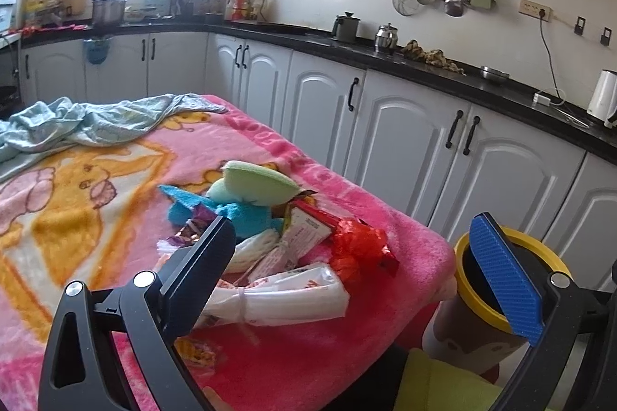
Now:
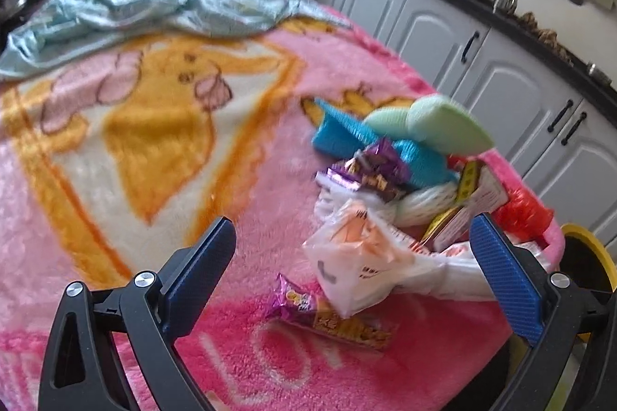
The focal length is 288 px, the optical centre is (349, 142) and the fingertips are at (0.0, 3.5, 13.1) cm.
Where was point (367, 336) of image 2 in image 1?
[199, 356]
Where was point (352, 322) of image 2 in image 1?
[184, 344]
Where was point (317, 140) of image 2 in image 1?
[171, 217]
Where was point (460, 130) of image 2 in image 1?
[262, 184]
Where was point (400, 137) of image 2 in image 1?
[227, 201]
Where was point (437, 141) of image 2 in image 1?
[251, 197]
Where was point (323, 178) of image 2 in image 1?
[163, 245]
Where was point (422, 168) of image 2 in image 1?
[244, 222]
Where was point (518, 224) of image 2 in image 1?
[344, 251]
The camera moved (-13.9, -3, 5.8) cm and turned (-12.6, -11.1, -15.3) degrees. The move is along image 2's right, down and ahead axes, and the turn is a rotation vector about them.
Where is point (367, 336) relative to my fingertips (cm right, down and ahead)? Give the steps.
Match in image 1: (199, 356)
Lens distortion: too large to triangulate
Depth ~ 16.0 cm
Right of the camera ~ 1.2 cm
Down from the camera ~ 12.9 cm
Offset = (right, down, depth) - fingertips = (1.2, 12.9, 16.0) - (0.0, 3.5, 13.1) = (1.2, 9.4, 2.9) cm
Between the fingers? no
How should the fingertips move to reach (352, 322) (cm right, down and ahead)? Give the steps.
Match in image 1: (184, 344)
Lens distortion: too large to triangulate
Depth ~ 16.4 cm
Right of the camera ~ 0.2 cm
Down from the camera ~ 12.0 cm
Offset = (right, down, depth) - fingertips = (0.2, 12.0, 16.4) - (0.0, 3.5, 13.1) = (0.2, 8.5, 3.3) cm
Between the fingers? no
